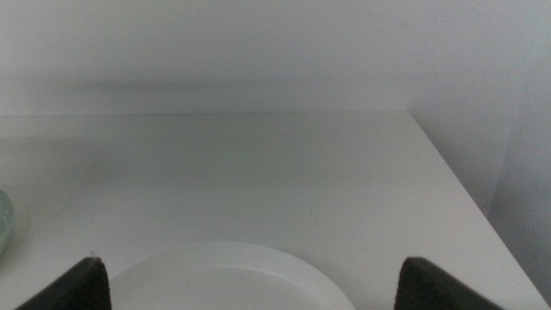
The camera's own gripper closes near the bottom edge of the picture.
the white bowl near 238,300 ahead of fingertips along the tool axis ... 0.178 m
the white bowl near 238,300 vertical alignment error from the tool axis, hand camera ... down 0.127 m
